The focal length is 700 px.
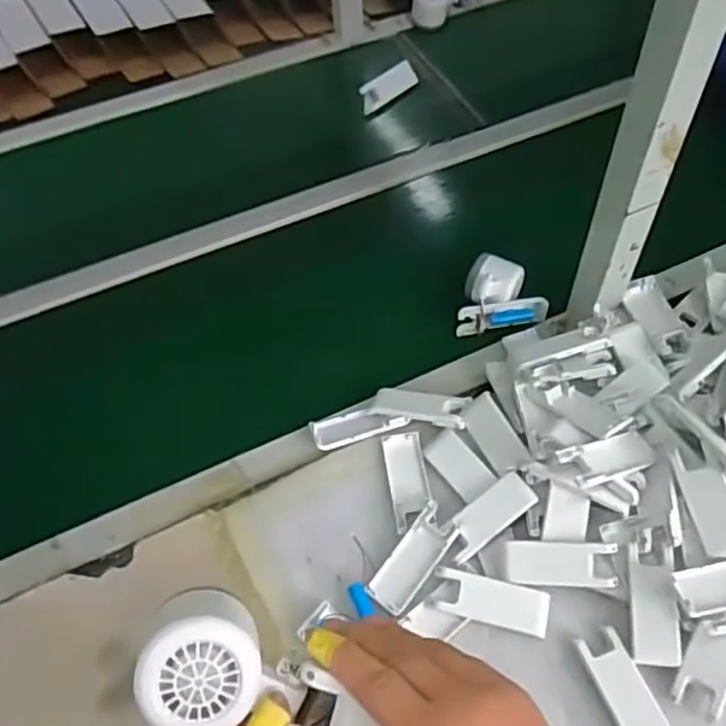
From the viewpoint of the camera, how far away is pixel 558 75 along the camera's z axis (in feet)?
3.829

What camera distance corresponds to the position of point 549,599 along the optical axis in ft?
2.034

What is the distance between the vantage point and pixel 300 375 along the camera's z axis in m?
0.977

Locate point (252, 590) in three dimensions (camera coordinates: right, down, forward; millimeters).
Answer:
(-103, 211, 649)

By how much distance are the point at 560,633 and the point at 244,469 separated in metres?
0.333

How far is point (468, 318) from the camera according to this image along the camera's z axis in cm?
79.1

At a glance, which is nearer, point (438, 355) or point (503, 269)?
point (503, 269)

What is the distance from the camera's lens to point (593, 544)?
62.4 centimetres

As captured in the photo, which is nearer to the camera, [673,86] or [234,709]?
[234,709]

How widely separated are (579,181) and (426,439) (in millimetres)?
400

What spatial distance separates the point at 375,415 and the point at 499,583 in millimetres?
206

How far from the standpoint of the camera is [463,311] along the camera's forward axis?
78.9cm

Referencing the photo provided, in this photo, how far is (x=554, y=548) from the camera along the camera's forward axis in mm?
628

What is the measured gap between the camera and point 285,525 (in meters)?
0.675

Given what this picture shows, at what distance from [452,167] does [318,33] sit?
1.190 feet

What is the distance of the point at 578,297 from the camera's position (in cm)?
75.5

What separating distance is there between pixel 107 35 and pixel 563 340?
82.4cm

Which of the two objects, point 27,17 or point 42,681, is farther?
point 27,17

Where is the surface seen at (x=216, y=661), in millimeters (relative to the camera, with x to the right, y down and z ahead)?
(-69, 140, 326)

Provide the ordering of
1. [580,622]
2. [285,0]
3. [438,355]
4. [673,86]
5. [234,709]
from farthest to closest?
[285,0]
[438,355]
[580,622]
[673,86]
[234,709]

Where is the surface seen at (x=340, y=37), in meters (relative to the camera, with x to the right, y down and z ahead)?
(-0.035, -0.507, 1.090)

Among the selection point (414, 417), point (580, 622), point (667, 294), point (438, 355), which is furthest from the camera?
point (438, 355)

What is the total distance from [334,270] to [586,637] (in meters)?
0.570
